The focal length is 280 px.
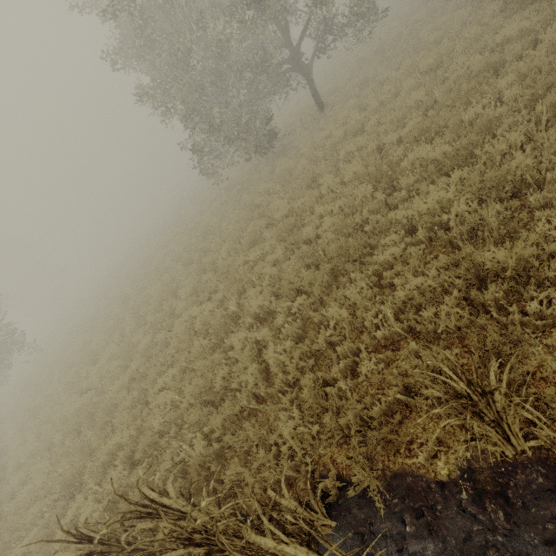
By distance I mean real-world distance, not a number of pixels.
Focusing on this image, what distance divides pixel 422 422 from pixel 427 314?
134 cm

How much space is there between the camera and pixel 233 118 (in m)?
15.5

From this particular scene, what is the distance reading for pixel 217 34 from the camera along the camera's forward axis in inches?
459

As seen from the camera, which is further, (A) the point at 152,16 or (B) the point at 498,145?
(A) the point at 152,16

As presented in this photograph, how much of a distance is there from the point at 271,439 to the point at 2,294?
26.8 m

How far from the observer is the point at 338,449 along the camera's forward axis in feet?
12.3

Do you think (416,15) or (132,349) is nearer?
(132,349)

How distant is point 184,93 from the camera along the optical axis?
14.5 metres

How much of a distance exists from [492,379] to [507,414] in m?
0.37

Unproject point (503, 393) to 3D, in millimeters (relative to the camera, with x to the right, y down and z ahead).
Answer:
(1757, 897, 2166)

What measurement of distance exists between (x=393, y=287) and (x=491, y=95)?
5.57m

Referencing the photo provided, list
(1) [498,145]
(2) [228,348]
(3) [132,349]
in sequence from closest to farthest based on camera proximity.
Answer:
(1) [498,145] < (2) [228,348] < (3) [132,349]

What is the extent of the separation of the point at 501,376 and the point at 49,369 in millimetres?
24482

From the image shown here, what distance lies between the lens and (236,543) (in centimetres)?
249

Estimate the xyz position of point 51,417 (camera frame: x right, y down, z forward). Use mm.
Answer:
(-8955, 5517, 11000)

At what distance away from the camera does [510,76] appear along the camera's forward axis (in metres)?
6.29

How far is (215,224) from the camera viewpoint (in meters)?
15.2

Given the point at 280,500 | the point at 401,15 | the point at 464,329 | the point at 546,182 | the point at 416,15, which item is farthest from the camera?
the point at 401,15

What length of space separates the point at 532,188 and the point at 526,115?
6.46ft

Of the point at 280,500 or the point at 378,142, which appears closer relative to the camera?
the point at 280,500

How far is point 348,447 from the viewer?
3.69 metres

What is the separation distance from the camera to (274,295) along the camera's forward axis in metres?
7.26
